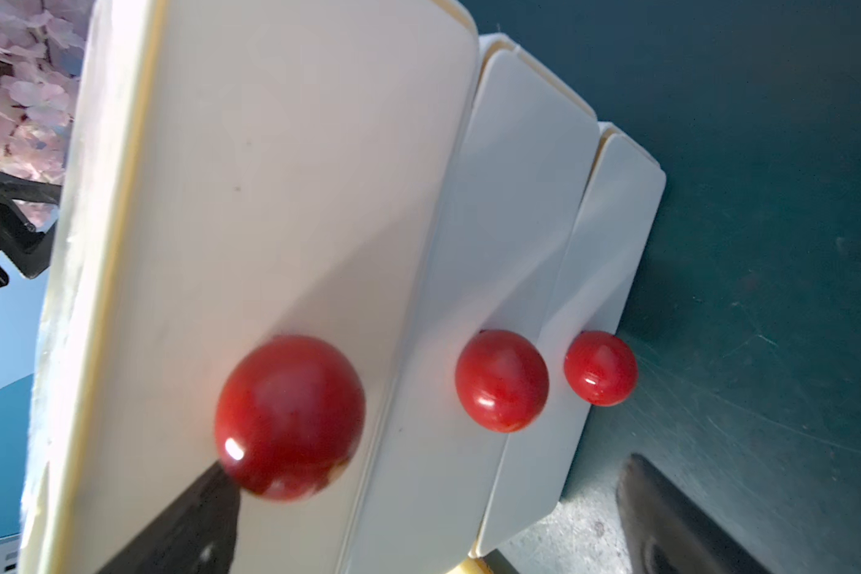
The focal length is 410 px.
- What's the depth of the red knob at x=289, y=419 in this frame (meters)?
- 0.084 m.
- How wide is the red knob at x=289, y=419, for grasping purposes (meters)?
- 0.031 m.
